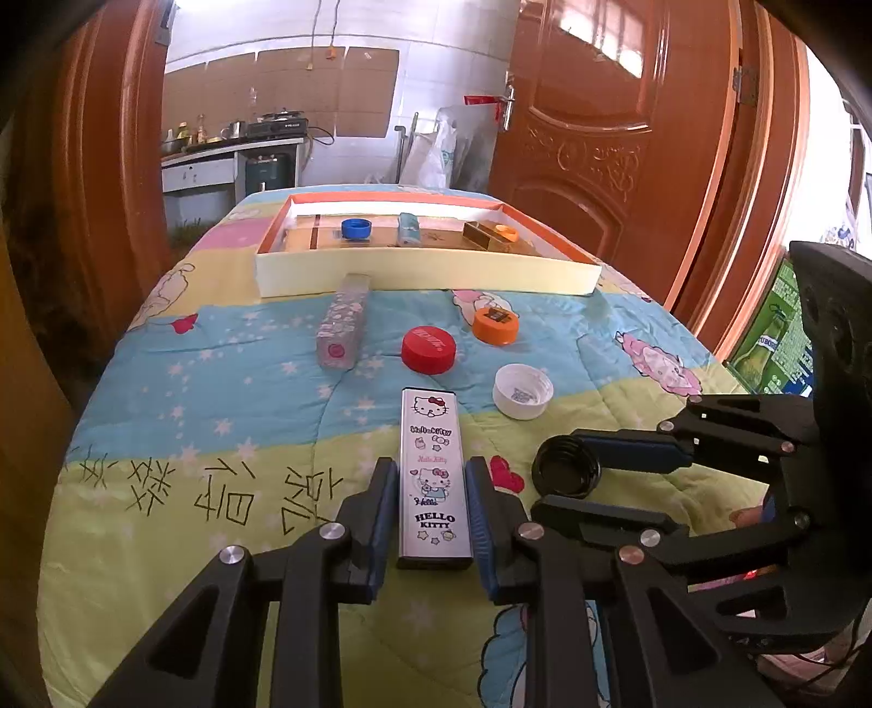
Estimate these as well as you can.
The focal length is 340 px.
1. What's the orange cap at 495,325's width, in mm? Format: JSON
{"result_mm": 29}
2. What's the red cap at 428,350's width, in mm? Format: JSON
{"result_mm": 29}
3. How far away from the viewer does the white printed box at 434,524 sit, in mm? Format: JSON
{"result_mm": 107}
